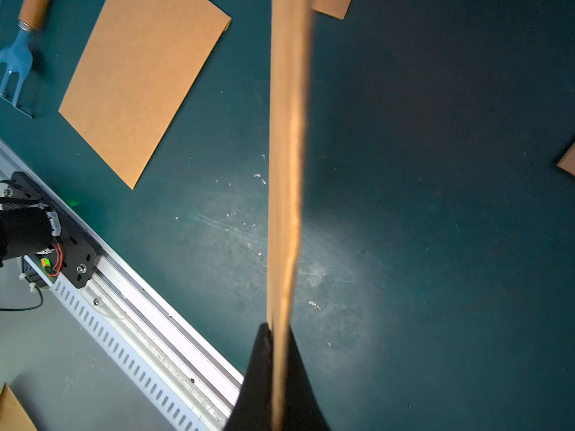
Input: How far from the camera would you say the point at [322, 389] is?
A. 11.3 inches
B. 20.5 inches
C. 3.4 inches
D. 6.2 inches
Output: A.
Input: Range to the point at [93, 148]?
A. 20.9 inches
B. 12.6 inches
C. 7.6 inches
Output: B.
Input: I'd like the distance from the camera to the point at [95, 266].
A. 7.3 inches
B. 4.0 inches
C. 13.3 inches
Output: C.
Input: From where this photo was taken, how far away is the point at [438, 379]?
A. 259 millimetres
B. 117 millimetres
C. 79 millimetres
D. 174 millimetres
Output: A.
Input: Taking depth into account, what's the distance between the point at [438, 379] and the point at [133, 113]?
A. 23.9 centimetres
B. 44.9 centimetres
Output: B.
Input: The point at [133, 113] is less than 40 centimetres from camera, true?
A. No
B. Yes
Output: B.
